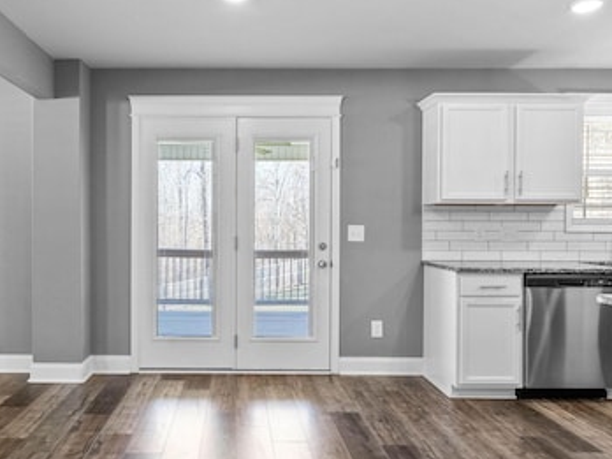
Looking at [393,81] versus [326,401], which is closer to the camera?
[326,401]

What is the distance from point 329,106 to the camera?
494 centimetres

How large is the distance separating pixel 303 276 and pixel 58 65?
2.47 meters

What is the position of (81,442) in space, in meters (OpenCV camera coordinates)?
(-1.22, 1.15, 3.27)

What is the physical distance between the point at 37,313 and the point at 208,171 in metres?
1.69

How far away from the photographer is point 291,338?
16.2 feet

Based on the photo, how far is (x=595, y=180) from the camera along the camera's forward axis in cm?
521

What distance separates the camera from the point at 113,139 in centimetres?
479

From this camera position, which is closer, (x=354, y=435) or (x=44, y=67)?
(x=354, y=435)

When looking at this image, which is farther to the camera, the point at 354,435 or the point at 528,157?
the point at 528,157

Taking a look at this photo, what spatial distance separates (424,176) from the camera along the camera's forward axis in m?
4.99

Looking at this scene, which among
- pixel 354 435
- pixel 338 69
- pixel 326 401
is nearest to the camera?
pixel 354 435

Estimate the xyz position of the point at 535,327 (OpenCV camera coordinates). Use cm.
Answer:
(154, 67, 445)

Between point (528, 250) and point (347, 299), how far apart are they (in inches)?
58.3

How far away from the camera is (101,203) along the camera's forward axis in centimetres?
479

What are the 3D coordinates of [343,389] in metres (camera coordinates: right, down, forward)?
(0.26, 1.15, 4.55)

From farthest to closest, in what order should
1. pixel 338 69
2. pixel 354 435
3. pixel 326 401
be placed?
pixel 338 69 → pixel 326 401 → pixel 354 435

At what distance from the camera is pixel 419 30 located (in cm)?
411

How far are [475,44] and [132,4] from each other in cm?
237

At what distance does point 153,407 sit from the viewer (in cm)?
394

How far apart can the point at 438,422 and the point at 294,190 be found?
6.61 feet

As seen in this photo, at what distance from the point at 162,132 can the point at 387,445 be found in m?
2.84

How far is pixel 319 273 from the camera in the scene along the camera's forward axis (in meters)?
4.94
